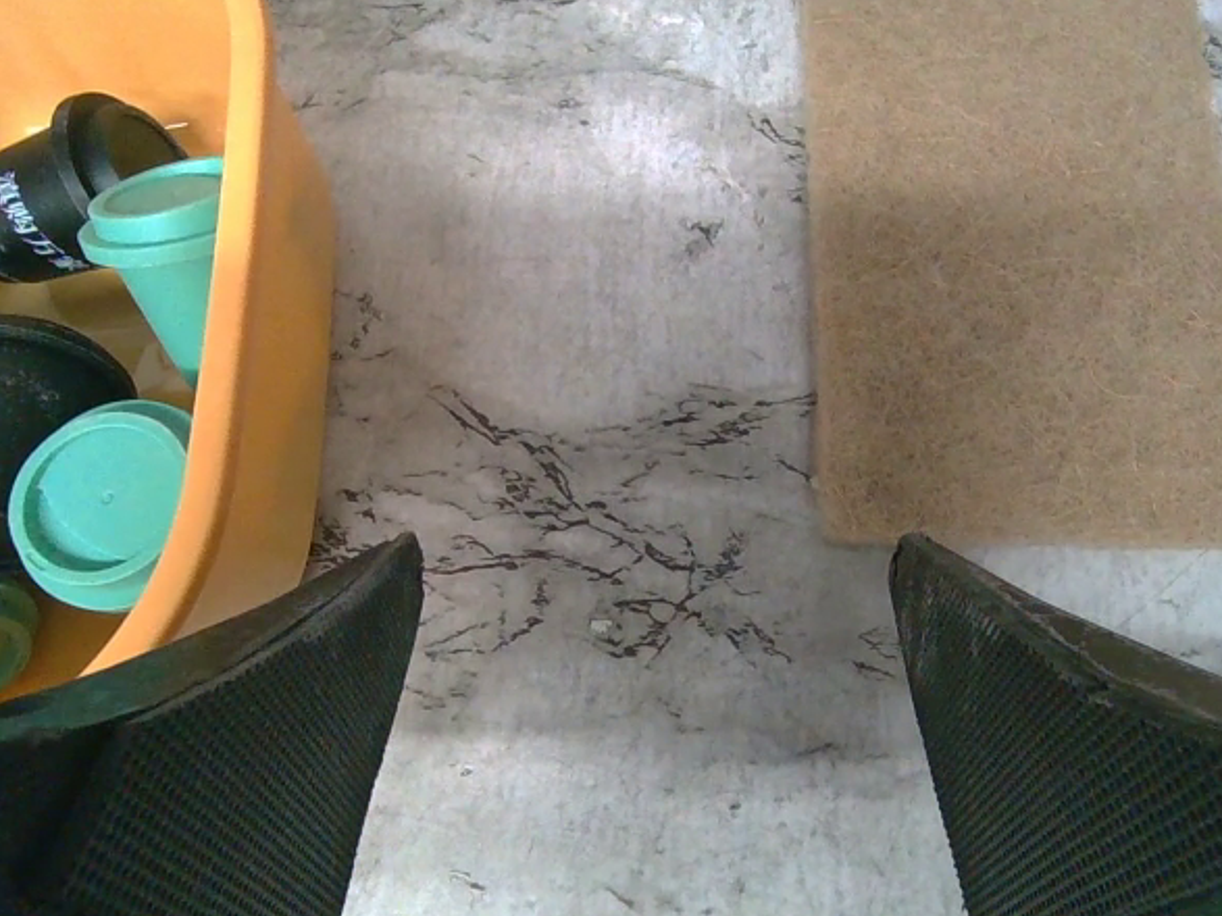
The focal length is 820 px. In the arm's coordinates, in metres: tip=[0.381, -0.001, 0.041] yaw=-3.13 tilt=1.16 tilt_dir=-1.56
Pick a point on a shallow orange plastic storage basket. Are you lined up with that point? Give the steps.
Shallow orange plastic storage basket: at (161, 34)
Where the gripper would land if lowered straight down: (643, 586)
Error right in the image ≈ -0.102 m
Error up in the image ≈ 0.113 m
Image right, in the arm's axes = (cos(yaw), sin(yaw)) = (cos(-3.13), sin(-3.13)) = (-1.000, -0.012)
Image up, in the arm's axes = (-sin(yaw), cos(yaw)) = (0.012, -1.000)
Move = error right × image right + error up × image up = -0.102 × (-1.000, -0.012) + 0.113 × (0.012, -1.000) = (0.103, -0.112) m
Target = tip + move = (0.381, -0.001) + (0.103, -0.112) = (0.484, -0.113) m
Length of the move = √(0.103² + (-0.112)²) = 0.152 m
Lined up (within 0.02 m)? 0.152 ≥ 0.02, so no
